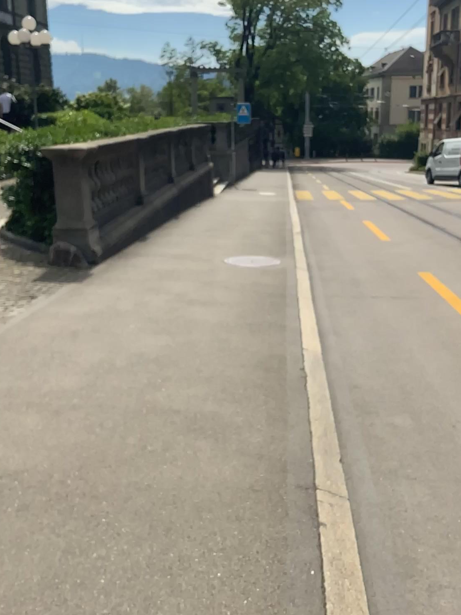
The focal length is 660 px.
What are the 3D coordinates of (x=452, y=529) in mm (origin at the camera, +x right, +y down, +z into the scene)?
(881, 881, 2670)

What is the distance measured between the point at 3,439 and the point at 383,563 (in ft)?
6.04

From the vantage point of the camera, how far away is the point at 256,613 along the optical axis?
208cm

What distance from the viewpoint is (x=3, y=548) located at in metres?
2.38

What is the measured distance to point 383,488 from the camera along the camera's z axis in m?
2.98

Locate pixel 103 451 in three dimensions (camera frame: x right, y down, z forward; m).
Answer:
(-0.59, 0.66, 3.11)

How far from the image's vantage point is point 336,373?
168 inches

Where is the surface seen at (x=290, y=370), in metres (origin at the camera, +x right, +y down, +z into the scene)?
(0.38, 0.40, 4.26)

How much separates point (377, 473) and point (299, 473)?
16.0 inches

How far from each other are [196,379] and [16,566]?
1.86 metres

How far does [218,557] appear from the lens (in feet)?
7.69

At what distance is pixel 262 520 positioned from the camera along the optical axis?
8.48ft

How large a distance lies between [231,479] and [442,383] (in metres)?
1.84

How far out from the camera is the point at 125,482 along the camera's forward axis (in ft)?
9.31

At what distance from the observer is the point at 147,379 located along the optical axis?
3992 millimetres

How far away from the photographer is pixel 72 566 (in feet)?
7.49
